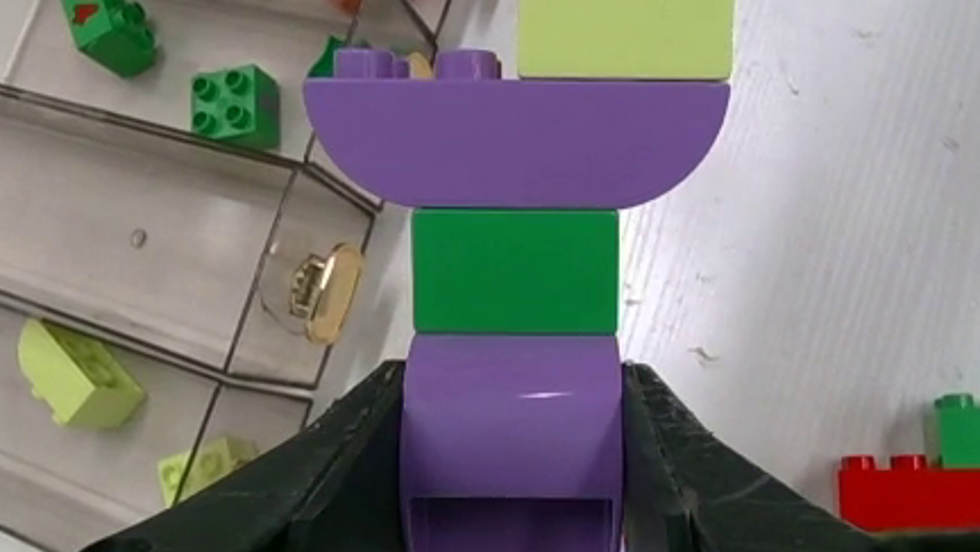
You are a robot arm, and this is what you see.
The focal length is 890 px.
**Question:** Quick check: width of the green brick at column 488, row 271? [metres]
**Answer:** I'd put it at 0.018 m.

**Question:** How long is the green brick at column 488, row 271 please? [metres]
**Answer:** Roughly 0.031 m at its longest.

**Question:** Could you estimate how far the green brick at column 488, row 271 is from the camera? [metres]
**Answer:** It's roughly 0.136 m from the lens.

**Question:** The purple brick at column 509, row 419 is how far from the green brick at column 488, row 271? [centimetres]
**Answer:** ~2.3 cm

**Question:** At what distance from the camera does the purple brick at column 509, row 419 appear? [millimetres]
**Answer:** The camera is 127 mm from the purple brick at column 509, row 419.

